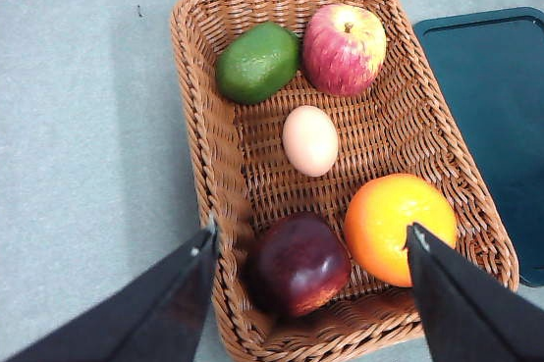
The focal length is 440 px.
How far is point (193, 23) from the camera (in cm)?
37.5
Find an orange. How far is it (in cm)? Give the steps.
Position in the image: (395, 200)
Endpoints: (357, 262), (437, 189)
Size in the image = √((437 - 357)² + (262 - 189)²) = 108 px
Real size ≈ 7.5 cm
Depth = focal length · real size / size in the image = 440 · 7.5 / 108 = 30.6 cm
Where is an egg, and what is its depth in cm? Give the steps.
Position in the image: (309, 133)
Endpoints: (310, 106), (310, 176)
Size in the image = 176 - 106 = 70 px
Real size ≈ 5.7 cm
Depth = focal length · real size / size in the image = 440 · 5.7 / 70 = 35.8 cm
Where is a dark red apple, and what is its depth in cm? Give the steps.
Position in the image: (299, 264)
Endpoints: (256, 303), (333, 233)
Size in the image = √((333 - 256)² + (303 - 233)²) = 104 px
Real size ≈ 6.7 cm
Depth = focal length · real size / size in the image = 440 · 6.7 / 104 = 28.3 cm
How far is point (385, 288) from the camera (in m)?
0.334
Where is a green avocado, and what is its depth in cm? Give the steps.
Position in the image: (259, 62)
Endpoints: (222, 92), (295, 34)
Size in the image = √((295 - 222)² + (92 - 34)²) = 93 px
Real size ≈ 7.9 cm
Depth = focal length · real size / size in the image = 440 · 7.9 / 93 = 37.4 cm
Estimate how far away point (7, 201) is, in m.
0.342
